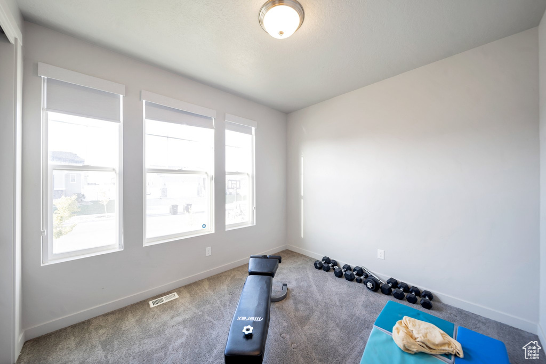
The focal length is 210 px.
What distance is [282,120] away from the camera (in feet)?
13.4

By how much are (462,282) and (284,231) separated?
8.64ft

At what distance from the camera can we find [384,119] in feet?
9.28

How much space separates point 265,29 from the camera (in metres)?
1.79

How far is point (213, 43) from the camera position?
6.86 ft

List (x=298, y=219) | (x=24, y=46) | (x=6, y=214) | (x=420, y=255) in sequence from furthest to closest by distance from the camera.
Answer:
(x=298, y=219) → (x=420, y=255) → (x=24, y=46) → (x=6, y=214)

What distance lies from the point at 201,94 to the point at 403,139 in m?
2.80

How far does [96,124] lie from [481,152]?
4035 mm

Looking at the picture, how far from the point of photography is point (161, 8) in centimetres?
168

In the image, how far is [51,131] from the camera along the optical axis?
196 cm

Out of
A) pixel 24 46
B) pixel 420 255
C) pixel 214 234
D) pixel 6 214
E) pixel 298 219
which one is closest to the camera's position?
pixel 6 214

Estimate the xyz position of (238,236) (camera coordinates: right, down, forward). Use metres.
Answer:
(-0.56, 0.89, 3.33)

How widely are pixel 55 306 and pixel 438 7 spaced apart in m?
4.21

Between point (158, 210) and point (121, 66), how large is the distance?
1.68 metres

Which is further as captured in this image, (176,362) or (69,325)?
(69,325)

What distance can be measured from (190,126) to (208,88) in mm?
634

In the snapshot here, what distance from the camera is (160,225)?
2.61 meters

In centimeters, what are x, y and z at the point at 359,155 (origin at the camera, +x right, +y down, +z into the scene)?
(130, -40, 310)

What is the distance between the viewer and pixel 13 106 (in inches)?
61.2

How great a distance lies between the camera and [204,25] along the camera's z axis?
186 cm

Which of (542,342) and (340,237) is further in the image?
(340,237)

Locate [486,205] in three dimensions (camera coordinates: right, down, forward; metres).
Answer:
(2.19, 0.25, 2.12)
